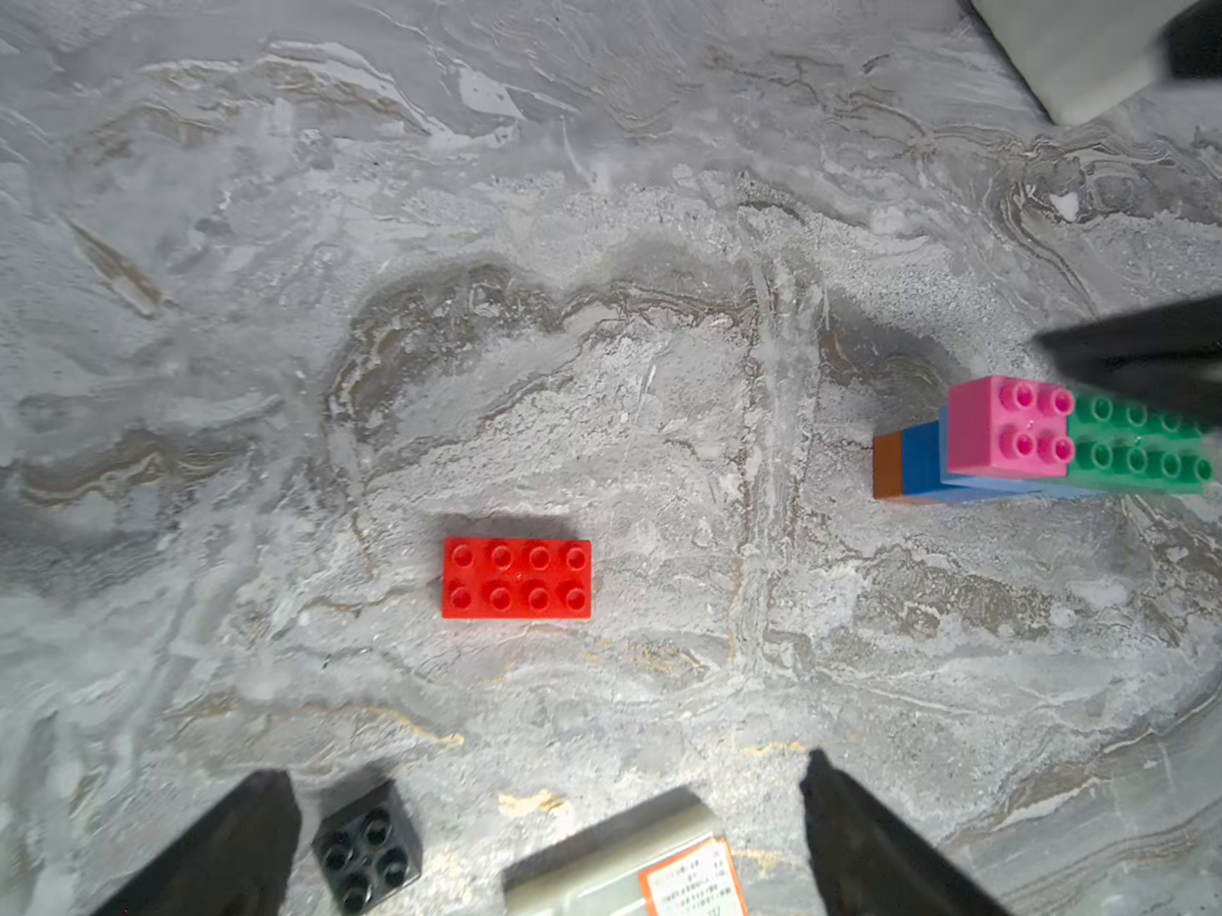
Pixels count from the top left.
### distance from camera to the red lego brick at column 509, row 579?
I'd estimate 23.8 centimeters.

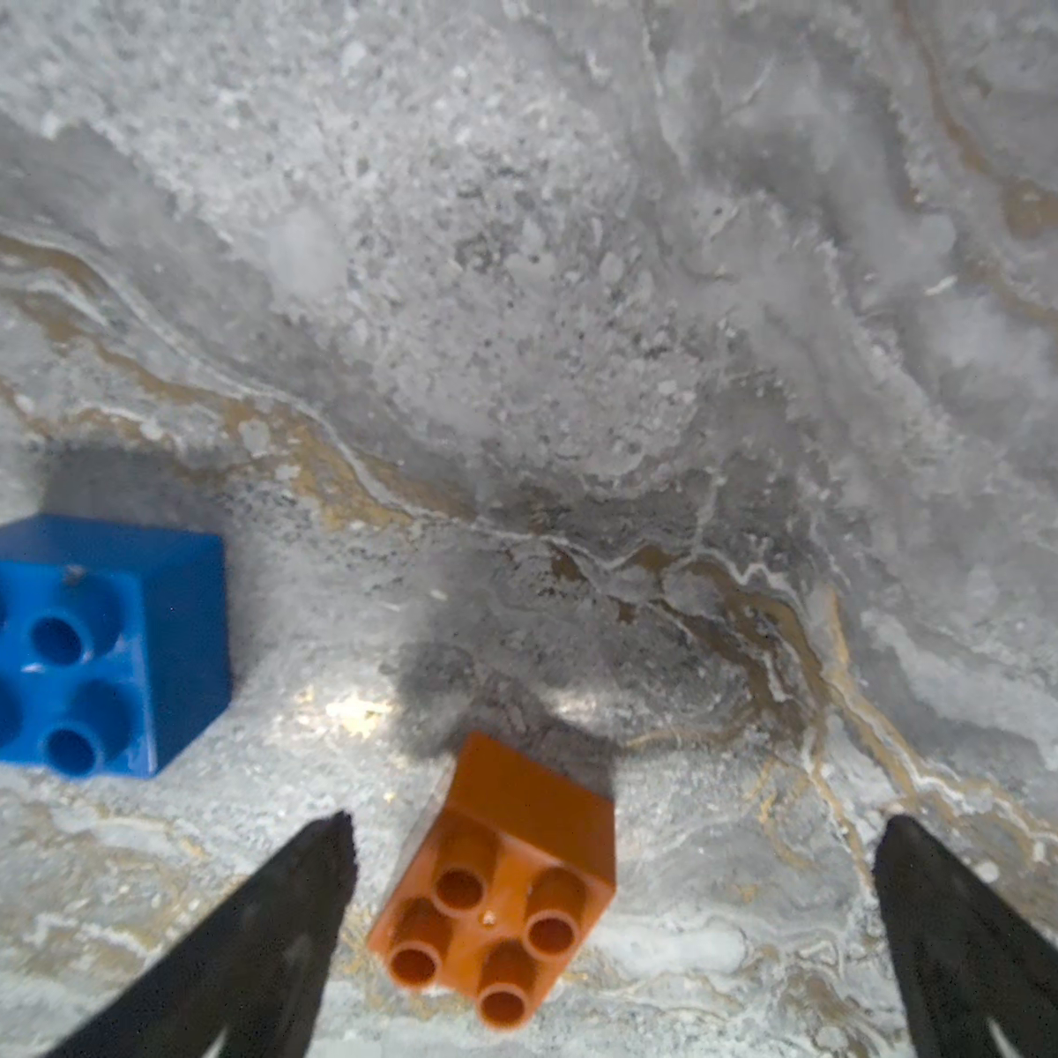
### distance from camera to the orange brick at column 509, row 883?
I'd estimate 9.7 centimeters.

